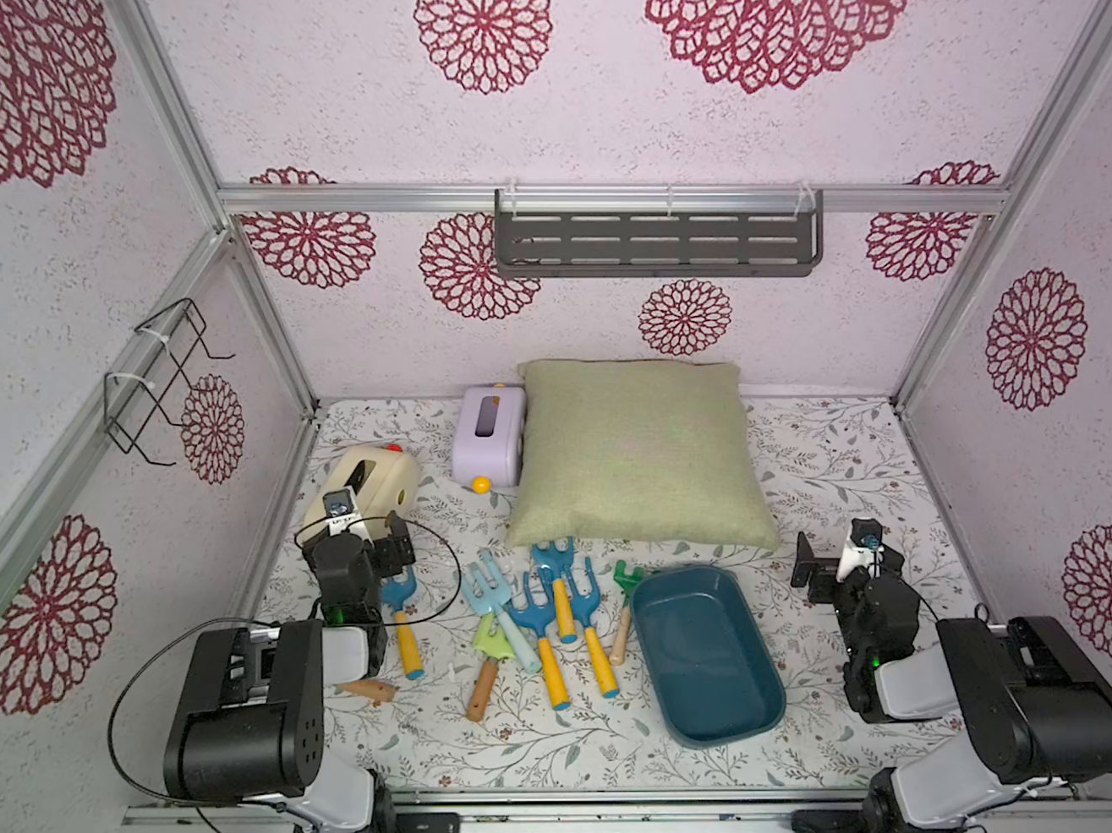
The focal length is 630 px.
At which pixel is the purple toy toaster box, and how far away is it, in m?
(488, 452), 1.048 m
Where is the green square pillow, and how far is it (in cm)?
(631, 449), 98.2 cm
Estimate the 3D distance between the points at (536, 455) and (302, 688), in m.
0.608
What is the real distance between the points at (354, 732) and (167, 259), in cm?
69.2
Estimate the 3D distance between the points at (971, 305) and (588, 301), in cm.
65.6
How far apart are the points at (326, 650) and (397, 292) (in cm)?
70.2
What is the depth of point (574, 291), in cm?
110.7
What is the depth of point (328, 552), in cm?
72.7
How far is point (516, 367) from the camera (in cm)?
122.6
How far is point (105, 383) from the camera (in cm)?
73.2
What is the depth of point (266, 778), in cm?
45.5
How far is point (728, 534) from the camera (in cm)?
96.2
